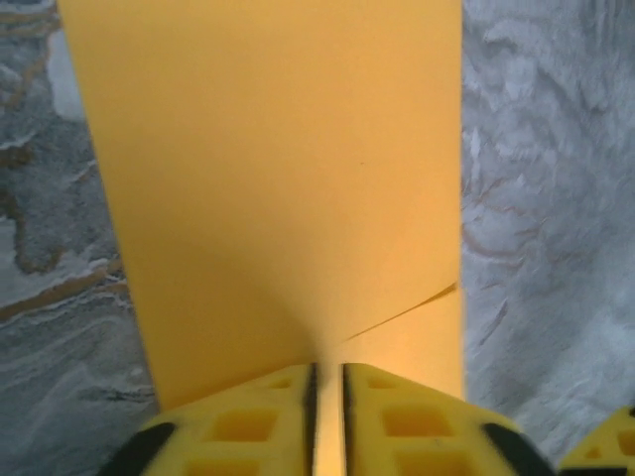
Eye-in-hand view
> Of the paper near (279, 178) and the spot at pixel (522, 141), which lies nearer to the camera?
paper near (279, 178)
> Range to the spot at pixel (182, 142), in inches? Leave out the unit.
3
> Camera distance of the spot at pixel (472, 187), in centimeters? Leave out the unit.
13
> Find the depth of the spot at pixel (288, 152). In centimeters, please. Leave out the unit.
8
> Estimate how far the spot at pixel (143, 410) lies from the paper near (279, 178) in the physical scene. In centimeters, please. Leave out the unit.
5
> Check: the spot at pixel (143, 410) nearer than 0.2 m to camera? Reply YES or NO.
YES.
